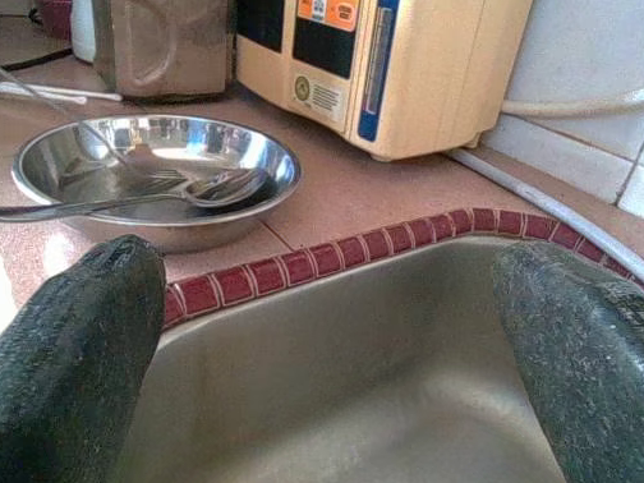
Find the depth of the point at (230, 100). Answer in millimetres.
Close to 507 mm.

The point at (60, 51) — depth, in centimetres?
That's 57.3 cm.

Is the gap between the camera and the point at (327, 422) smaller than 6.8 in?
No.

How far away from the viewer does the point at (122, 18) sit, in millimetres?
424 mm or so.

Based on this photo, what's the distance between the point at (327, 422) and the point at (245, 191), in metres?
That's roughly 0.173 m.

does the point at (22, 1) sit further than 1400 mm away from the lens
No.

